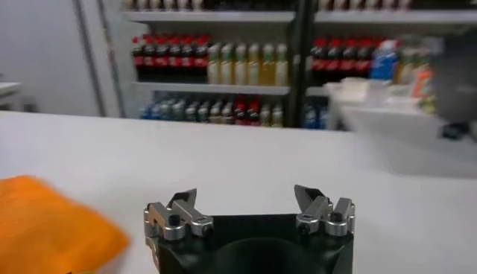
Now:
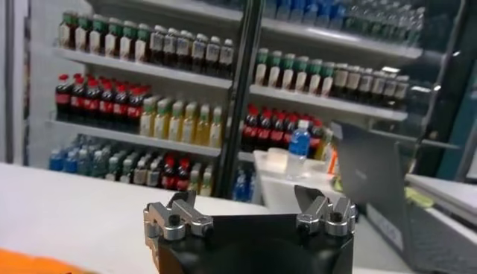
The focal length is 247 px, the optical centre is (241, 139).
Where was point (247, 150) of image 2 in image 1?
[317, 84]
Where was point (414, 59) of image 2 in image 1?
out of view
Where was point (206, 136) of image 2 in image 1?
[272, 76]
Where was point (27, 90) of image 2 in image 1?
[112, 58]
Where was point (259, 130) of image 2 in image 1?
[327, 62]
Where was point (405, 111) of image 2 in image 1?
out of view
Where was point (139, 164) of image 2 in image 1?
[212, 111]
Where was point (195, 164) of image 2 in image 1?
[264, 105]
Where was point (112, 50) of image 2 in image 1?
[171, 3]
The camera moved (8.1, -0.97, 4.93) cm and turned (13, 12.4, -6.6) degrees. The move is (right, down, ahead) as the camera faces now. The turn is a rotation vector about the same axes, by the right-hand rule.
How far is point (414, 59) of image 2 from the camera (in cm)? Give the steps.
Match in image 1: out of view, so can't triangulate
Depth by eye ≈ 132.3 cm
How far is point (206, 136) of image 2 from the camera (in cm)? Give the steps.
Match in image 1: (272, 76)
Lens distortion: small
With the camera's turn undone = (272, 76) rotated by (-13, -12.4, 6.6) degrees = (222, 134)
Disparity in x = 222 − 206 = 16 px
Pixels from centre = 222 − 241 = -19 px
Depth = (focal length × move right − pixels from centre × move ahead) ÷ disparity = (247 × 8.1 − (-19) × 4.93) ÷ 16 = (2000.7 − (-93.67)) ÷ 16 = 2094.37 ÷ 16 = 130.9 cm
